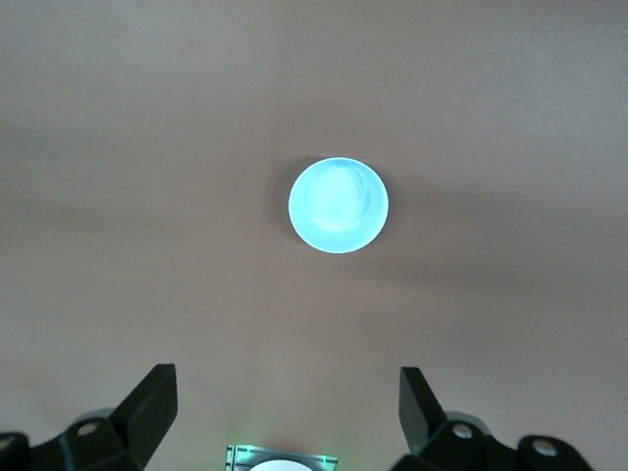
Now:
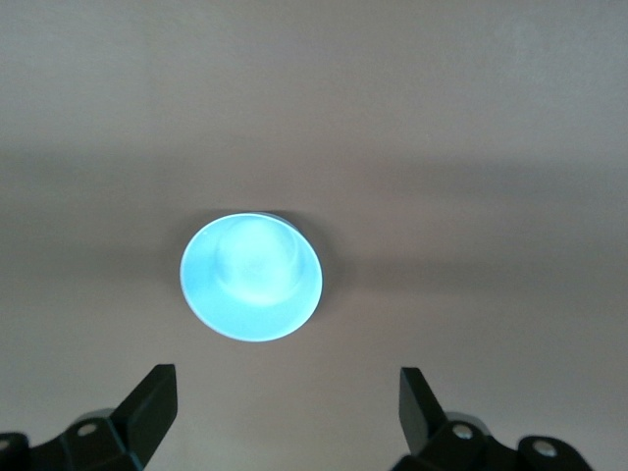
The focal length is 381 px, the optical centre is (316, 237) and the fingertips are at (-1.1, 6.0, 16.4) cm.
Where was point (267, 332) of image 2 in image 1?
[333, 248]
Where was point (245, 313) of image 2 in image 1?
[321, 234]
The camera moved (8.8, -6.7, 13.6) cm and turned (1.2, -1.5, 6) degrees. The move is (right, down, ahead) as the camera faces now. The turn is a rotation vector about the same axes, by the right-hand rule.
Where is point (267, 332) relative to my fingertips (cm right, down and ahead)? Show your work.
Same point in image 1: (333, 248)
Lens distortion: small
With the camera's turn undone = (333, 248) rotated by (-1.2, 1.5, -6) degrees = (344, 254)
Shift in y = 254 - 332 = -78 px
Pixels from centre = 254 - 237 = 17 px
Depth = (focal length * move down - pixels from centre * move ahead) / shift = (381 * (-6.7) - 17 * 13.6) / (-78) = (-2552.7 - 231.2) / (-78) = -2783.9 / (-78) = 35.7 cm
Right of the camera = (x - centre x) * depth / focal length = (267 - 316) * 35.7 / 381 = -4.6 cm
Down from the camera = (y - centre y) * depth / focal length = (332 - 237) * 35.7 / 381 = 8.9 cm
From the fingertips = (right, down, depth) - fingertips = (-4.6, 8.9, 35.7) - (-1.1, 6.0, 16.4) = (-3.5, 2.9, 19.3) cm
Between the fingers? no
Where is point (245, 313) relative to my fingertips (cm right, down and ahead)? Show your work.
Same point in image 1: (321, 234)
Lens distortion: small
With the camera's turn undone = (321, 234) rotated by (-1.2, 1.5, -6) degrees = (331, 241)
Shift in x = 331 - 245 = 86 px
Pixels from centre = 331 - 316 = 15 px
Depth = (focal length * move right - pixels from centre * move ahead) / shift = (381 * 8.8 - 15 * 13.6) / 86 = (3352.8 - 204) / 86 = 3148.8 / 86 = 36.6 cm
Right of the camera = (x - centre x) * depth / focal length = (245 - 316) * 36.6 / 381 = -6.8 cm
Down from the camera = (y - centre y) * depth / focal length = (313 - 237) * 36.6 / 381 = 7.3 cm
From the fingertips = (right, down, depth) - fingertips = (-6.8, 7.3, 36.6) - (-1.1, 6.0, 16.4) = (-5.7, 1.3, 20.2) cm
Between the fingers? no
